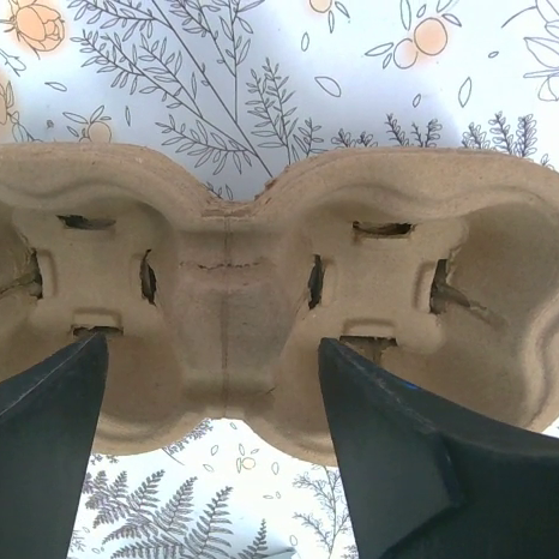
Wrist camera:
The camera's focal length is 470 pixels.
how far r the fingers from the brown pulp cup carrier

0.093 metres.

